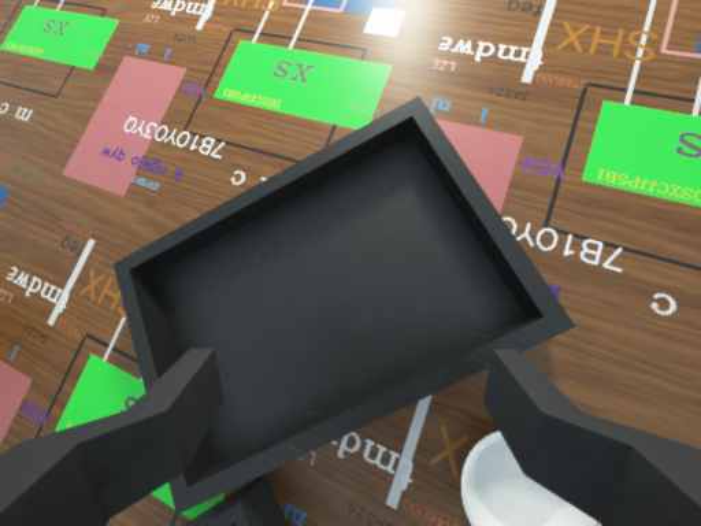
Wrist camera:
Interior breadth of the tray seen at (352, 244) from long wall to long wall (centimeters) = 11.8 cm
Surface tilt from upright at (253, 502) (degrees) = 0 deg
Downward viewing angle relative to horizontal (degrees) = 75 deg
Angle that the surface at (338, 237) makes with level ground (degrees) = 0 deg
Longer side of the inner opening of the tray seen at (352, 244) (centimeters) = 18.2 cm
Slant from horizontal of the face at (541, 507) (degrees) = 0 deg
